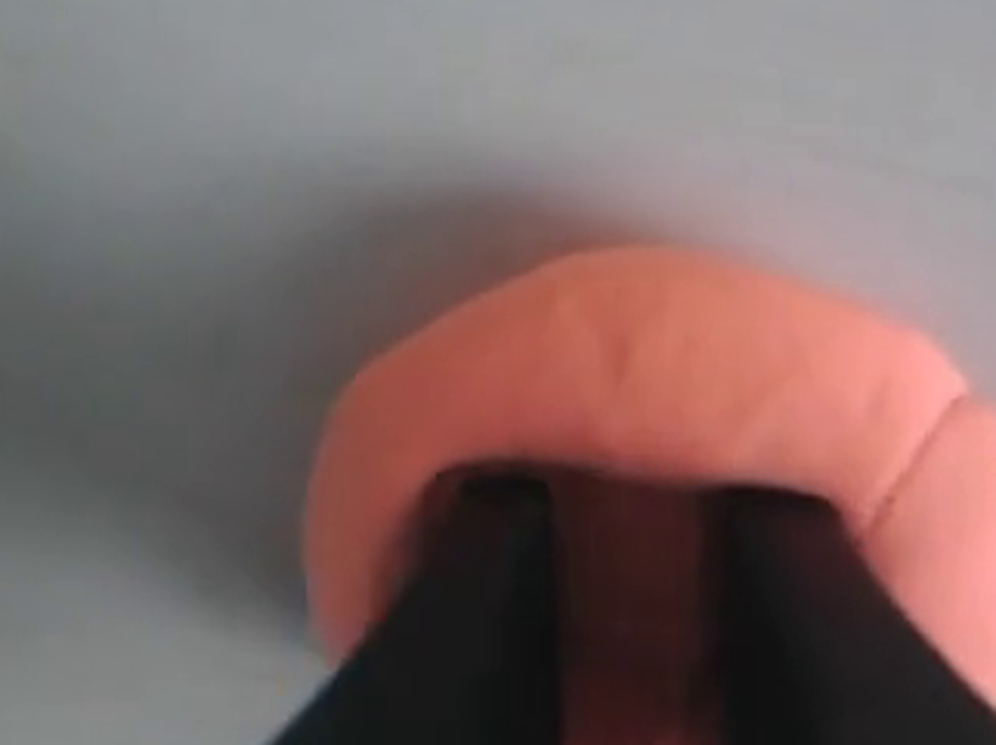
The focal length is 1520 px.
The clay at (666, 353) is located 2.1 cm from the end effector's fingertips.
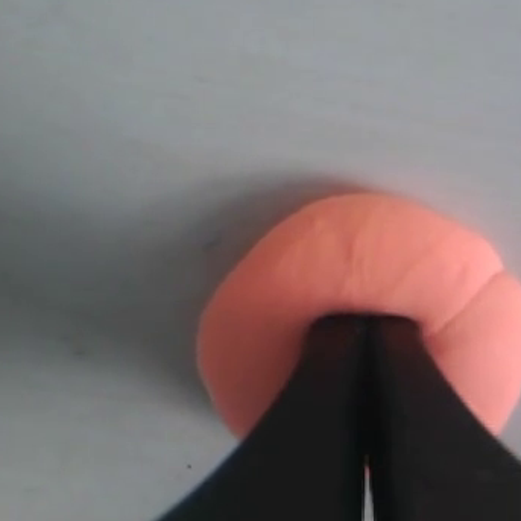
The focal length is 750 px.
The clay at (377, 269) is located 2.0 cm from the end effector's fingertips.
